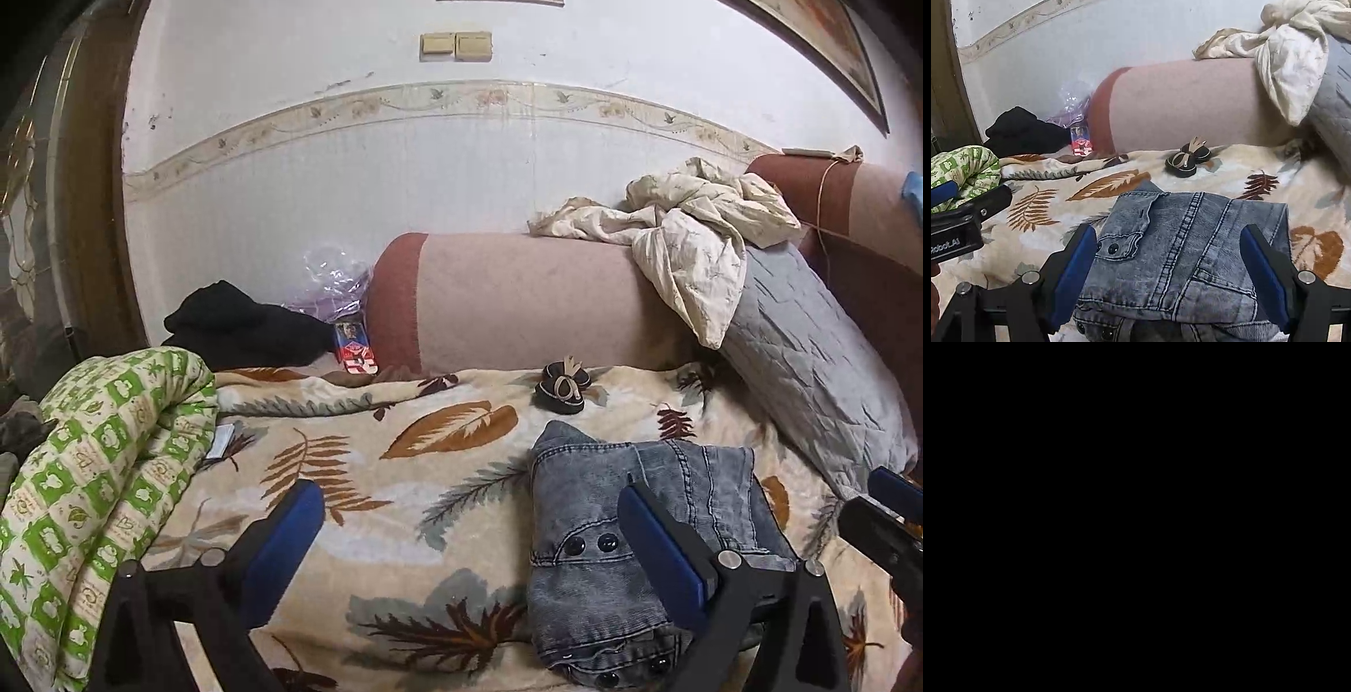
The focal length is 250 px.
range to the surface at column 1104, row 172 = 58.7 centimetres
depth to the pink bolster at column 1186, row 103 = 58.6 centimetres
the leaf-patterned blanket at column 1349, row 209 distance from lens = 27.8 centimetres
the cream cloth at column 1300, row 47 distance to camera = 38.4 centimetres
closest between the surface at column 1159, row 175 and the surface at column 1121, row 312 = the surface at column 1121, row 312
measured depth of the surface at column 1132, row 38 = 80.5 centimetres
distance between the leaf-patterned blanket at column 1349, row 209 and the cream cloth at column 1300, row 47 = 33.5 centimetres
